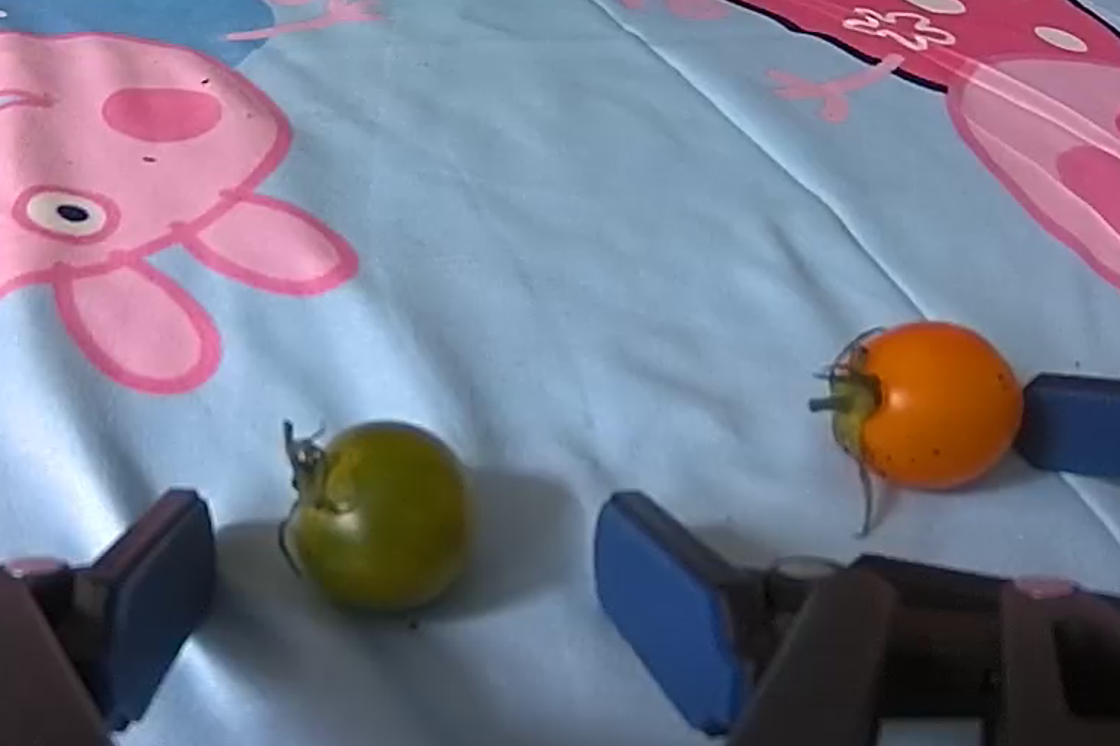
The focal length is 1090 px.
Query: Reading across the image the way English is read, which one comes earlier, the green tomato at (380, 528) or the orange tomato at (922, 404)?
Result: the green tomato
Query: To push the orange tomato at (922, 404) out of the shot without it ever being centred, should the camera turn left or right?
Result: left
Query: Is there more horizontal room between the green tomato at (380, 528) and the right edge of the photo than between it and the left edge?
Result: yes
